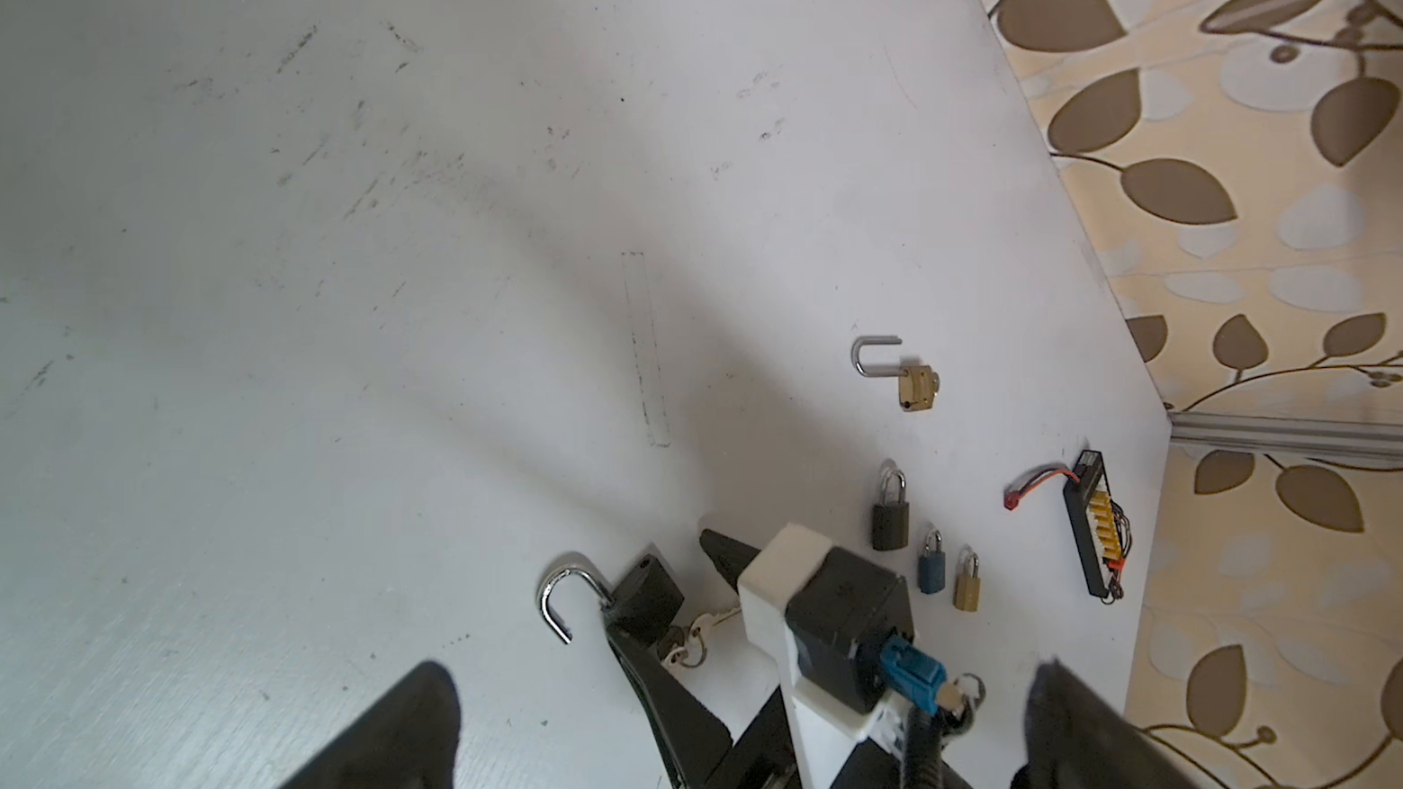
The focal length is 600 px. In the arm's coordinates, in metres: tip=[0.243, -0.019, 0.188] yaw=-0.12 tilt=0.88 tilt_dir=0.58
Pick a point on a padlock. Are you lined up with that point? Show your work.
Padlock: pixel (887, 530)
Where the gripper would land if it went straight down: (414, 522)
Gap right in the picture ≈ 0.285 m
Gap up in the picture ≈ -0.043 m
Picture right, in the arm's axes = (cos(yaw), sin(yaw)) = (cos(-0.12), sin(-0.12)) = (0.993, -0.120)
Picture up, in the arm's axes = (-sin(yaw), cos(yaw)) = (0.120, 0.993)
Move = gap right * picture right + gap up * picture up = 0.285 * (0.993, -0.120) + (-0.043) * (0.120, 0.993) = (0.278, -0.077) m
New position = tip + move = (0.243, -0.019) + (0.278, -0.077) = (0.521, -0.096) m
Length of the move = sqrt(0.278^2 + (-0.077)^2) = 0.288 m
Lined up (within 0.02 m)? 0.288 >= 0.02, so no
